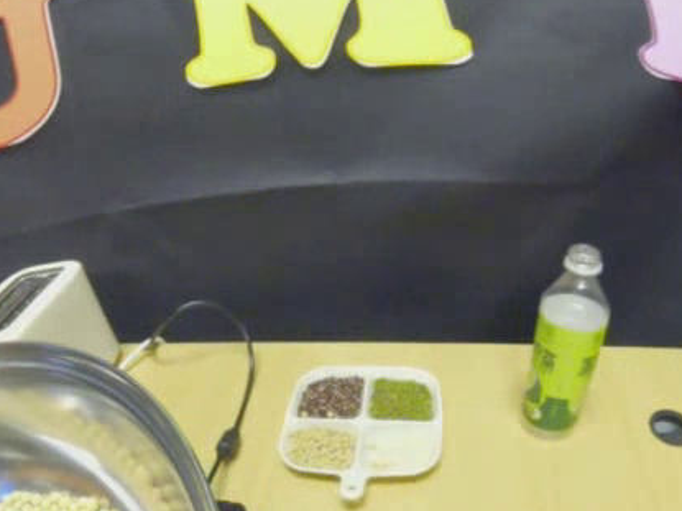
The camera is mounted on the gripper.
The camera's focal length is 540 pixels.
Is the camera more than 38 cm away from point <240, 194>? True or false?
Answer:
true
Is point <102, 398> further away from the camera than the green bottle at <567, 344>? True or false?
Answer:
false
